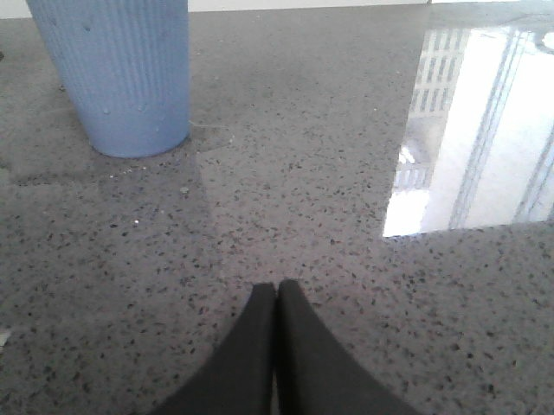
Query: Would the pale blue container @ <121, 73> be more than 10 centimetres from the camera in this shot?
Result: Yes
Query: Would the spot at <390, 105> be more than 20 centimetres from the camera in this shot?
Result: Yes
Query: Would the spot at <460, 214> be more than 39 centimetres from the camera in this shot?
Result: No
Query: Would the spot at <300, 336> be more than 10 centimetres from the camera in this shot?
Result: No
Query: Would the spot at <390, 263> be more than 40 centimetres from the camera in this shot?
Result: No
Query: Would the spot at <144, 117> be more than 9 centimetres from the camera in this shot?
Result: Yes
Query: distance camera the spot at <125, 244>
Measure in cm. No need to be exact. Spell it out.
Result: Eighteen centimetres
